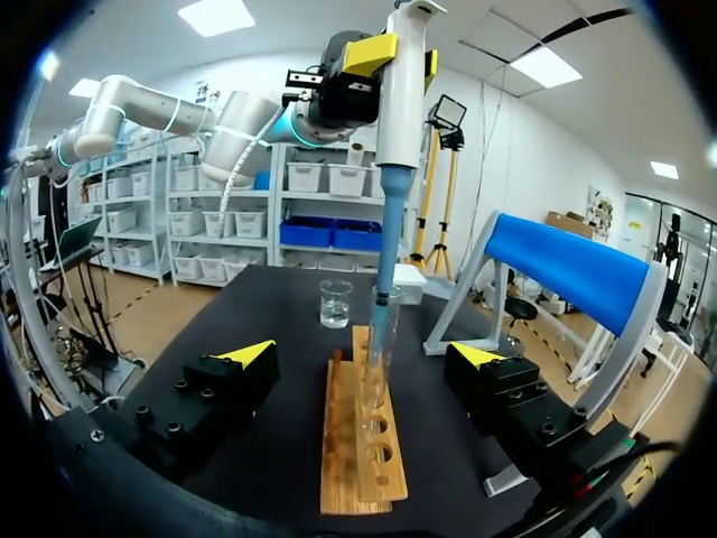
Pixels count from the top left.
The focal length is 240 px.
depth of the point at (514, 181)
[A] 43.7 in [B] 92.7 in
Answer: [B]
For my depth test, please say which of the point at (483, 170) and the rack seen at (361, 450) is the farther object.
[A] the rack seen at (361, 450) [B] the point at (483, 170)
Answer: [B]
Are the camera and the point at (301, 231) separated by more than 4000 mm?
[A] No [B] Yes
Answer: [A]
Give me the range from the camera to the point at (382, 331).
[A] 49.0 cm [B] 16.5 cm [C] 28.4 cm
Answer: [B]
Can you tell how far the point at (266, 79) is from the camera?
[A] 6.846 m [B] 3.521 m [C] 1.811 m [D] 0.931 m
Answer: [C]
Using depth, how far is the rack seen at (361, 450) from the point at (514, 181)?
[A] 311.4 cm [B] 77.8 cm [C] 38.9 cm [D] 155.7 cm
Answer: [A]
